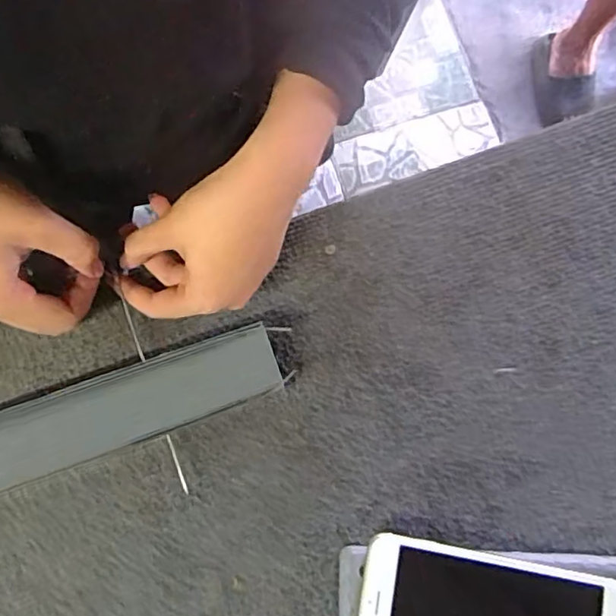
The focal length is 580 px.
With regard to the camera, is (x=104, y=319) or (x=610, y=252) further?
(x=610, y=252)

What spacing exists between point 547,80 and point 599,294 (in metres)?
1.211

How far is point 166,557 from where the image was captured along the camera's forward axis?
360 mm

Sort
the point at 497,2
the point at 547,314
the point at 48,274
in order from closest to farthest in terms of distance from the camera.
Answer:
the point at 48,274 < the point at 547,314 < the point at 497,2

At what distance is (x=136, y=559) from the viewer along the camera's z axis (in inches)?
14.02

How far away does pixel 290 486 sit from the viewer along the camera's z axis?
373 millimetres

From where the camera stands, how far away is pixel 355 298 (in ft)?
1.286

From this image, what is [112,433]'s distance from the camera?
0.365 meters

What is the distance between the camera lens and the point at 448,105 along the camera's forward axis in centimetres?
142.6

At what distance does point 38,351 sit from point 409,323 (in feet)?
0.806

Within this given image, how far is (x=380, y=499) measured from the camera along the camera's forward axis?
0.381 meters

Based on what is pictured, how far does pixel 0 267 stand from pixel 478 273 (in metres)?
0.299

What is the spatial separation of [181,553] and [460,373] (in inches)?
8.30

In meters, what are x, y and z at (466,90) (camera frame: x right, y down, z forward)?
(0.380, -0.533, 1.434)

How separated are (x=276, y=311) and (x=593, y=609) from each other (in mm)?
256

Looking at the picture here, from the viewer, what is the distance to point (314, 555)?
0.372 meters

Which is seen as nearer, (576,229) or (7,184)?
(7,184)

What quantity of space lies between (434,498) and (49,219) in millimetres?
289

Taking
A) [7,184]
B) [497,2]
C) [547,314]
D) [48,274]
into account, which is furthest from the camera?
[497,2]

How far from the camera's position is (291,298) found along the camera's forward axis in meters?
0.392

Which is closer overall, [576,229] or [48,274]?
[48,274]

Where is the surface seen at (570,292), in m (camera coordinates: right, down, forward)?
(0.172, -0.011, 0.407)

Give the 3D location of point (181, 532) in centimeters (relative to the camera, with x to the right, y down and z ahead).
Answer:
(-8.0, 13.9, 36.3)
